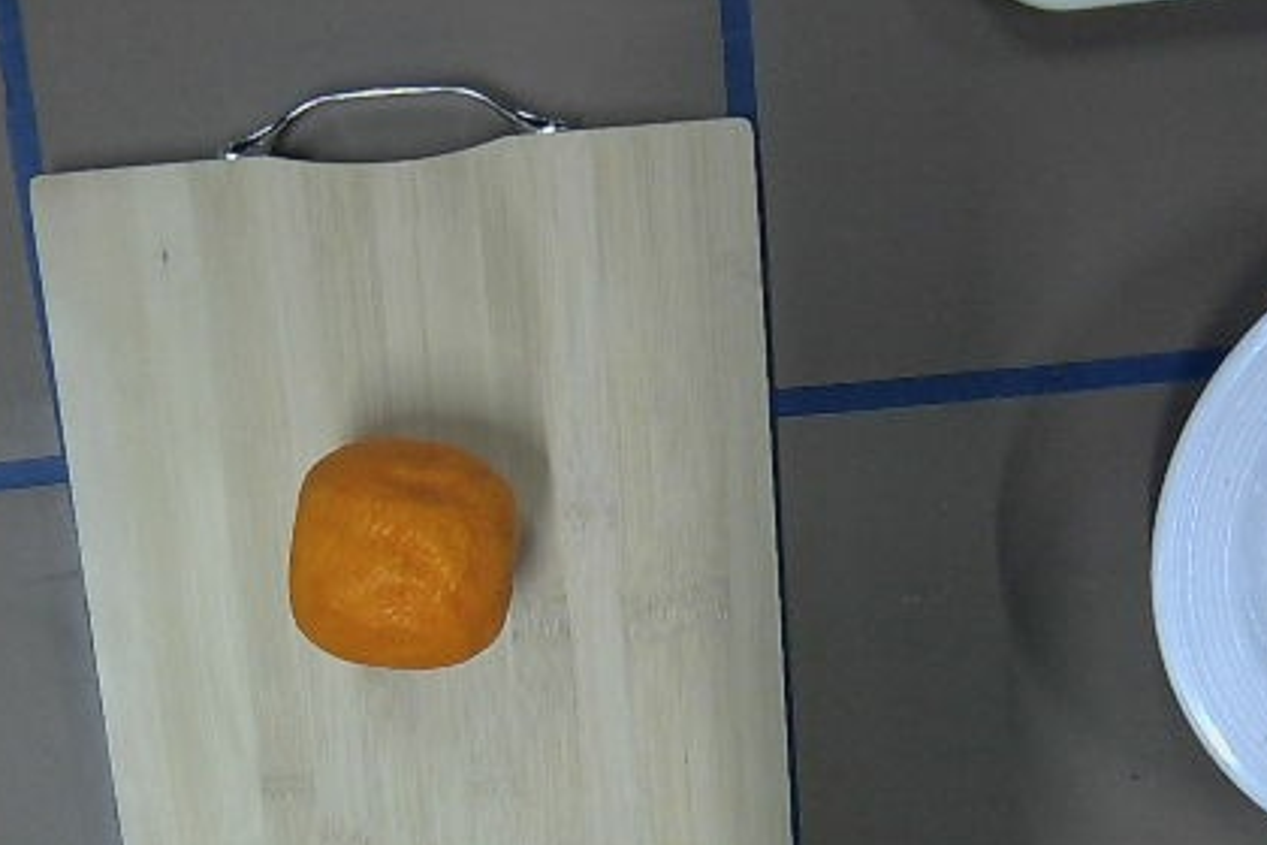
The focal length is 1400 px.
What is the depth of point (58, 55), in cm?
46.2
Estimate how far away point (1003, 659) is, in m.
0.494
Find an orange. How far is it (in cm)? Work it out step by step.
Pixel: (408, 523)
Edges: (389, 664), (417, 443)
Size in pixels = sqrt((417 - 389)**2 + (664 - 443)**2) = 223 px
Actual size ~ 7.0 cm
Depth = focal length * actual size / size in pixels = 1400 * 7.0 / 223 = 43.9 cm
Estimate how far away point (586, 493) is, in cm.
47.6
